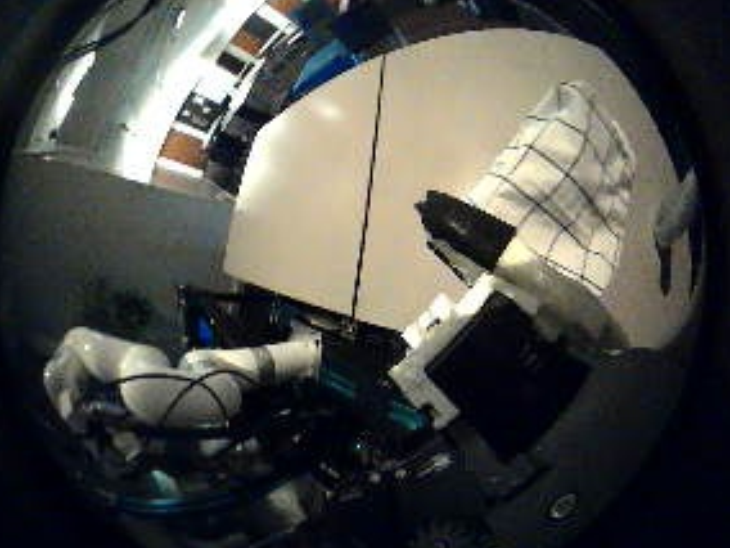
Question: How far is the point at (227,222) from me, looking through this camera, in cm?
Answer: The point at (227,222) sits about 168.9 cm away.

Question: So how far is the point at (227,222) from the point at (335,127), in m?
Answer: Around 1.808 m.

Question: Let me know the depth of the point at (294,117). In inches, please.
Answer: I'd estimate 25.5 in.

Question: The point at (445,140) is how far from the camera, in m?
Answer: Approximately 0.311 m.

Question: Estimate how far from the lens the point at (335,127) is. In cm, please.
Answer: It's about 48.5 cm away.

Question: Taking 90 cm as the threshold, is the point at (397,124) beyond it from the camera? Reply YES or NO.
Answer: NO

